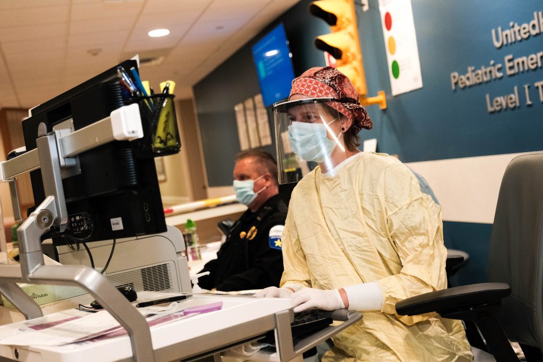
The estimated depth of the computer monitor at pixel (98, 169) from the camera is 1.76 m.
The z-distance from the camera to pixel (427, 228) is 2.05 m.
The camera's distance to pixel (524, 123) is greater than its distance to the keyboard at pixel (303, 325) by 1.52 m.
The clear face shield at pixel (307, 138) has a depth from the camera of 2.26 m.
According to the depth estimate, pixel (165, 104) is 1.74 m from the camera.
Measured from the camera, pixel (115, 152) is 1.72 m away.
